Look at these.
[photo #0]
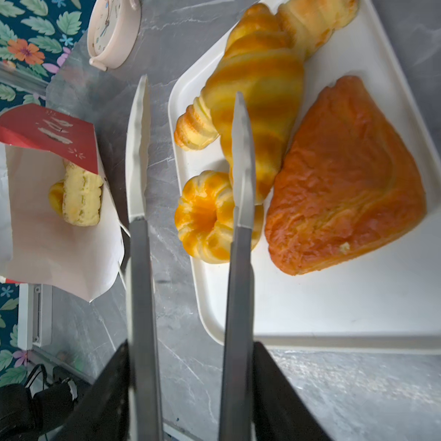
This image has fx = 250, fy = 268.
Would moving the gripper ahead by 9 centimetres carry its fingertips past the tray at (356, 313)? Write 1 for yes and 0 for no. 1
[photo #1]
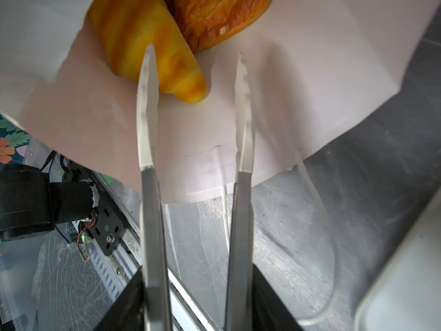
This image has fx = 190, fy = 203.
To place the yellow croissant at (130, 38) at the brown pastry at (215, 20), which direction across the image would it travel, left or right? right
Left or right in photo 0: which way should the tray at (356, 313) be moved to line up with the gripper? left
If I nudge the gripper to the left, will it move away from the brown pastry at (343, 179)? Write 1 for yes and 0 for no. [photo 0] 1
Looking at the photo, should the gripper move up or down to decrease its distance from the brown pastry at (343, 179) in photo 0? up
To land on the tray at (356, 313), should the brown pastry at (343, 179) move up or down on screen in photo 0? down
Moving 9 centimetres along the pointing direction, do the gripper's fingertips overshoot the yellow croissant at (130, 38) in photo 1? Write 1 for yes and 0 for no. 0
